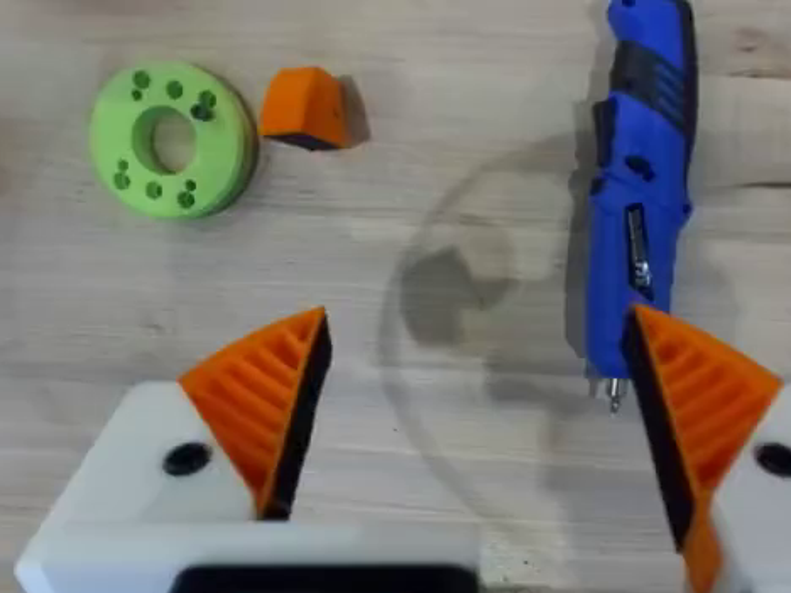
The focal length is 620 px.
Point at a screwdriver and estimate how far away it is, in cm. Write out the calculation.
Location: (638, 188)
Opposite edges: (589, 195), (688, 201)
Size in pixels = sqrt((688 - 589)^2 + (201 - 195)^2) = 99 px
Physical size: about 5.2 cm
Depth = focal length * physical size / size in pixels = 620 * 5.2 / 99 = 32.6 cm
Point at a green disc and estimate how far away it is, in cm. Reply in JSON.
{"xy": [169, 139], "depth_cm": 36.6}
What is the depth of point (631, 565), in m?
0.39
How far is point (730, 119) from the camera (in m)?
0.35
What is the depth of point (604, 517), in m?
0.39
